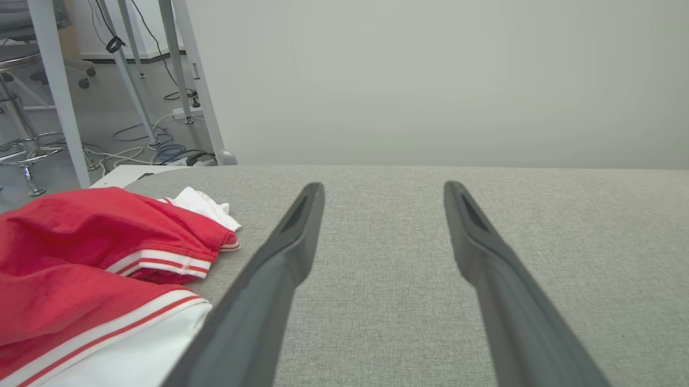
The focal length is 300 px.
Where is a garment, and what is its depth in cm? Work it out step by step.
Position in the image: (71, 250)
Opposite edges: (47, 195), (120, 340)
Apparent span = sqrt((120 - 47)^2 + (340 - 195)^2) = 162 px
Real span: about 11.8 cm
Distance = focal length * real span / apparent span = 300 * 11.8 / 162 = 21.9 cm
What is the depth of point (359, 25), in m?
0.571
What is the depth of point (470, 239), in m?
0.079
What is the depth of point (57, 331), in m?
0.192
